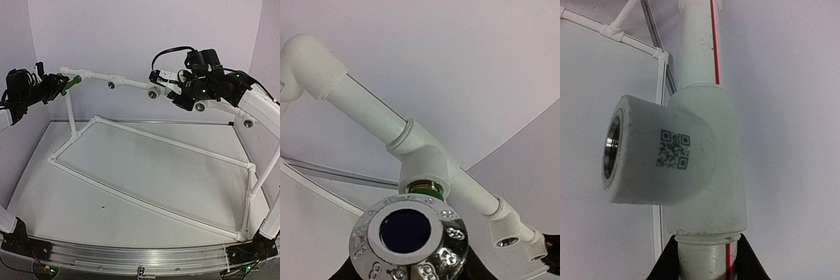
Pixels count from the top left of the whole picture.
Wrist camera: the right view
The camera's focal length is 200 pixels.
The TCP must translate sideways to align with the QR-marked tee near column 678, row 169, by 0.012 metres left.
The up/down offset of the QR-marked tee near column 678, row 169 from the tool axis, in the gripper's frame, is 0.050 metres up.
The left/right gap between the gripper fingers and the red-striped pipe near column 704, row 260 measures 0.004 metres left.
